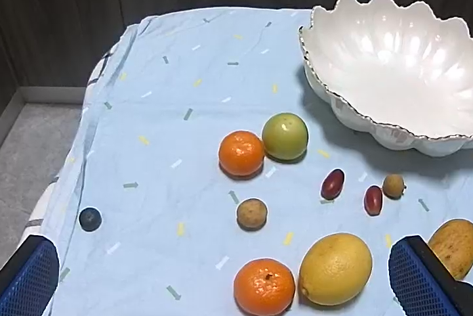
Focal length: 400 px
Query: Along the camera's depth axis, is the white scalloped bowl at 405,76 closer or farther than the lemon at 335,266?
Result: Farther.
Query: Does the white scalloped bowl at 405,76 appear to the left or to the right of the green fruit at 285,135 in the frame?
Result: Right.
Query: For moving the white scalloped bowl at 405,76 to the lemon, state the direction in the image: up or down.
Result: Down.
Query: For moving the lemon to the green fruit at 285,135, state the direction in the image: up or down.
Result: Up.
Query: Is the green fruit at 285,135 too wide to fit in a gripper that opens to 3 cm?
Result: Yes.
